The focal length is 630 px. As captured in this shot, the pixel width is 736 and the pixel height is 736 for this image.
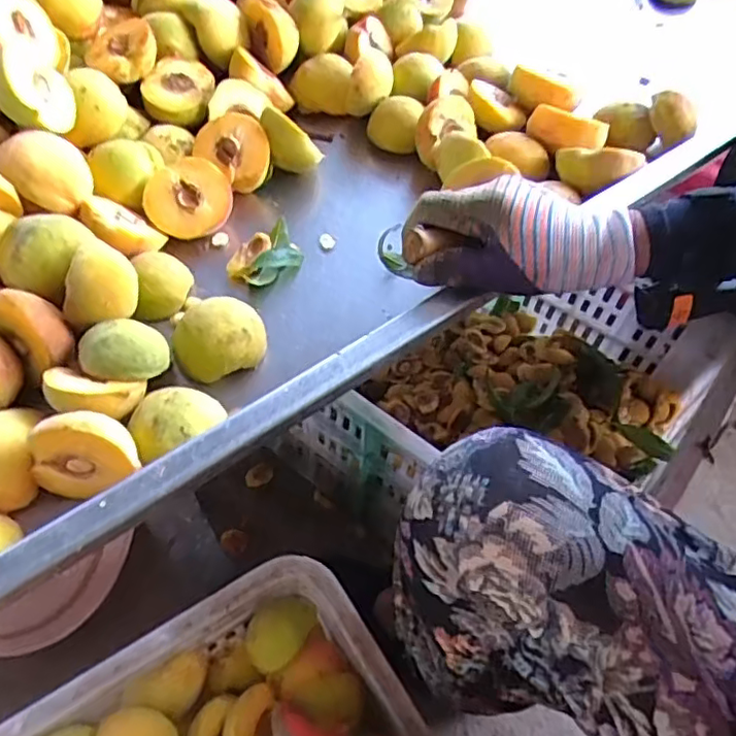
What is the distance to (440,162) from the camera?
54.9 centimetres

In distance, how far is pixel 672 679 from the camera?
0.962ft

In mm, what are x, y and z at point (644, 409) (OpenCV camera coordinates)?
(338, 51, 770)

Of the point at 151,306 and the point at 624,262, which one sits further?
the point at 151,306

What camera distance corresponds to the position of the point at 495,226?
40.5 cm

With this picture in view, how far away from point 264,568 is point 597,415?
431 mm

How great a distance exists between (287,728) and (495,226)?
1.179ft

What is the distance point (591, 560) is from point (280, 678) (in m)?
0.31

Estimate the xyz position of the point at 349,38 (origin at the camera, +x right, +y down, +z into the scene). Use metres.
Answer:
(-0.018, -0.324, 0.620)

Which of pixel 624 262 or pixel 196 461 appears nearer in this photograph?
pixel 196 461

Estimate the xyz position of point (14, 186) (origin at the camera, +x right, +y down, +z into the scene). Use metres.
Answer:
(-0.250, -0.129, 0.447)

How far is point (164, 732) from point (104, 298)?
308 millimetres

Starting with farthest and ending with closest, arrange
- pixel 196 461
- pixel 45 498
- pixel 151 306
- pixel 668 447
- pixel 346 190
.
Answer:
pixel 668 447, pixel 346 190, pixel 151 306, pixel 45 498, pixel 196 461

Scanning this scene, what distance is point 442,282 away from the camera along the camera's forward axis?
1.418ft

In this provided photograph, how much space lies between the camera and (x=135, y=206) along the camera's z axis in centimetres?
50.3

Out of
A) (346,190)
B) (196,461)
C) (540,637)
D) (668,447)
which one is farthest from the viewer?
(668,447)

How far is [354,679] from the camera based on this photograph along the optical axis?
19.05 inches

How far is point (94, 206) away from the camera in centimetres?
47.2

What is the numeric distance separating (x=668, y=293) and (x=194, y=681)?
0.46 m

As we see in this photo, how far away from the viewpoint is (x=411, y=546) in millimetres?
344

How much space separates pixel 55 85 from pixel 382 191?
0.891 ft

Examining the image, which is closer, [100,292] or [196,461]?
[196,461]

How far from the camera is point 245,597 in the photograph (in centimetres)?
49.3
